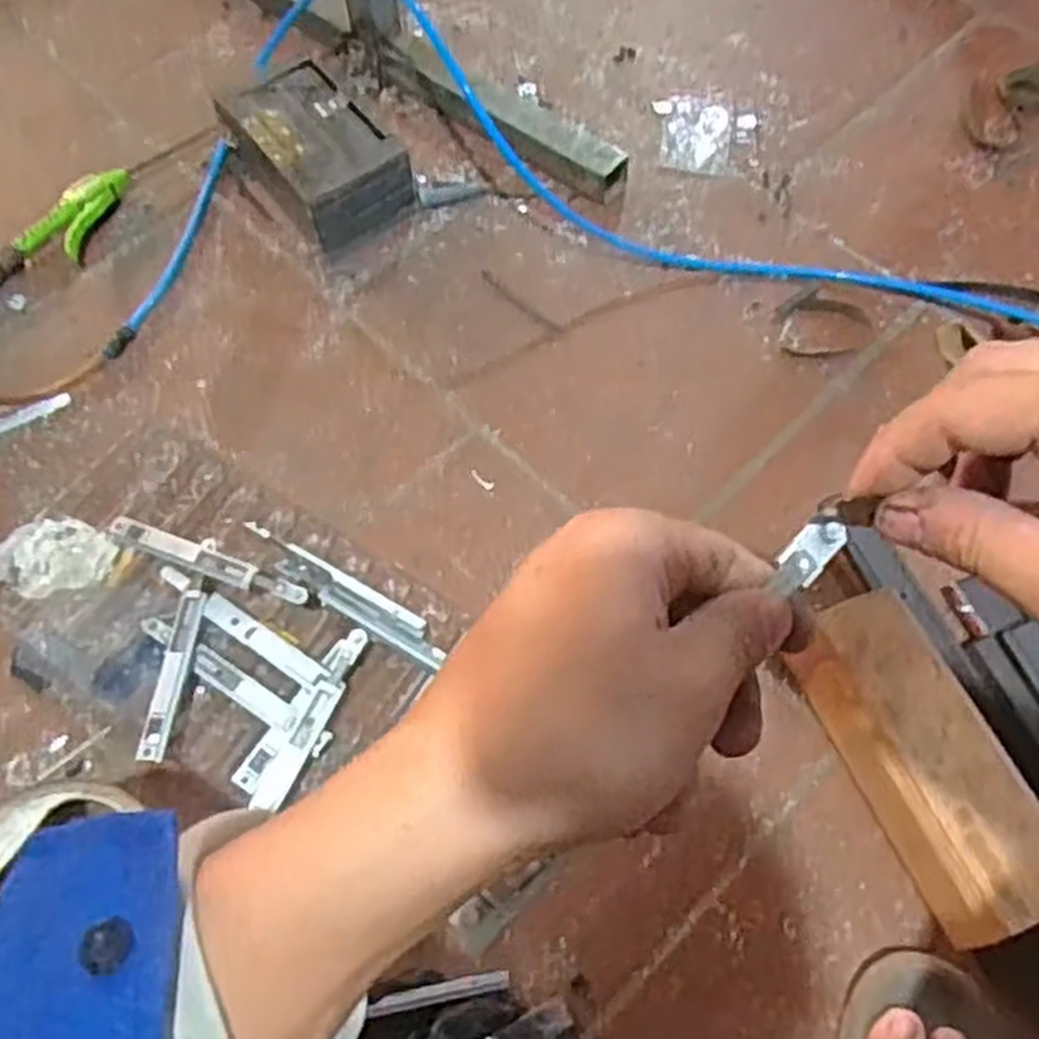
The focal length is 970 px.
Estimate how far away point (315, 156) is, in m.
0.94
